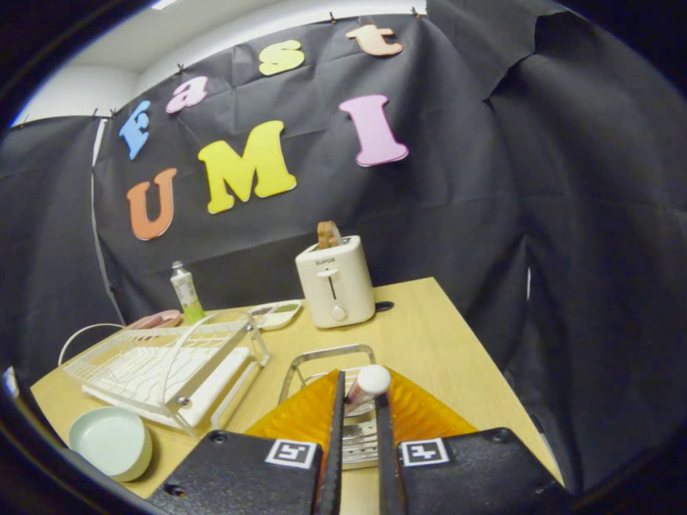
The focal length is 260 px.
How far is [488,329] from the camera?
2.544 ft

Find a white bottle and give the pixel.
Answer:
(366, 384)

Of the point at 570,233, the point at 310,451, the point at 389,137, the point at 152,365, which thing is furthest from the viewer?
the point at 389,137

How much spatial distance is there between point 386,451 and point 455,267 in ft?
2.585

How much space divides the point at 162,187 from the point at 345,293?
94.7 cm

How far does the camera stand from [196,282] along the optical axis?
0.872 meters

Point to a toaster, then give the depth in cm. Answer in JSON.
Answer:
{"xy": [334, 282], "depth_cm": 45.9}

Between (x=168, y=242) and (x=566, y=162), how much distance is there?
1352 millimetres

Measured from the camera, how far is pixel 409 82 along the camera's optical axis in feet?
2.270

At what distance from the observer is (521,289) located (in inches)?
29.20

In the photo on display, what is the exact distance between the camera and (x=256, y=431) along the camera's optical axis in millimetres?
73

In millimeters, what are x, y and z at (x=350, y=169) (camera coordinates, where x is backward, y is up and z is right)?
(-774, 317, 19)

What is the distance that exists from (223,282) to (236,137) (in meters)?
0.604

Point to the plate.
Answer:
[112,442]

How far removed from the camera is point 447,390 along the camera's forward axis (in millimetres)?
219

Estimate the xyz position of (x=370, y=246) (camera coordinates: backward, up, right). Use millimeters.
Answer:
(-798, 40, 81)

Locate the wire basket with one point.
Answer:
[330,356]

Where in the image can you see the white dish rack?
(167,369)

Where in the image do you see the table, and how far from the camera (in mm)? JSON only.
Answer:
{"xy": [436, 352], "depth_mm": 311}

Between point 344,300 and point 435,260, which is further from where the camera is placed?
point 435,260

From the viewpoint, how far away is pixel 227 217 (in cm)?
83.4

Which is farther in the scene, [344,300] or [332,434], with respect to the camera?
[344,300]

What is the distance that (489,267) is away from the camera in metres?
0.749
